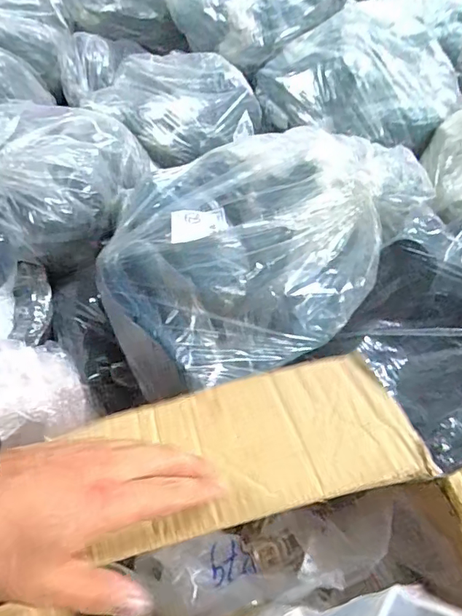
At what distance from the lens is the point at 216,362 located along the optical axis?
62.8 cm

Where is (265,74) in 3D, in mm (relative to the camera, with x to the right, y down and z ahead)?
(80, -537, 1134)

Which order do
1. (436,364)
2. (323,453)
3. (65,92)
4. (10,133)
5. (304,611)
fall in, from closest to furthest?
(304,611) → (323,453) → (436,364) → (10,133) → (65,92)

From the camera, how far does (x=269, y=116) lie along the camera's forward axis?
1140mm

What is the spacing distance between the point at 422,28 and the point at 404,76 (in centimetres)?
15.5

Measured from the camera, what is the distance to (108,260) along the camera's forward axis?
2.117 ft

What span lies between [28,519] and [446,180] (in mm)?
924

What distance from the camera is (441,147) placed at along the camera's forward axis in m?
0.950

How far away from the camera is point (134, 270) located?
62.2 centimetres

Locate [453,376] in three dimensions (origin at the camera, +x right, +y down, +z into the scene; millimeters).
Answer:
(262, 81, 580)

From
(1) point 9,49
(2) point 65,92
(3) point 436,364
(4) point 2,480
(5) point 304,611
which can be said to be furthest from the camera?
(2) point 65,92

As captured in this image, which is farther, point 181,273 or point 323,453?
point 181,273

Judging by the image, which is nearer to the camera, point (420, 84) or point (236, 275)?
point (236, 275)

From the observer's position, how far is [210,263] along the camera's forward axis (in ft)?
2.035

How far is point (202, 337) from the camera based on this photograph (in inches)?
24.51

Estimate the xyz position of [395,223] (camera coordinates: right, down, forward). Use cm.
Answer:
(27.2, -13.9, 81.4)

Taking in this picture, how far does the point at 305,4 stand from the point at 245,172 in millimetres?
693

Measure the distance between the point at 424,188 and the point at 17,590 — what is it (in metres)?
0.759

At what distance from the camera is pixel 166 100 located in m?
0.993

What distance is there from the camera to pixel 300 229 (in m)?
0.627

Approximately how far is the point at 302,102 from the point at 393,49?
0.704 ft

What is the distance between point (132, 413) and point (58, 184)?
1.518ft

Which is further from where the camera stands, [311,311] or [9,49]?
[9,49]
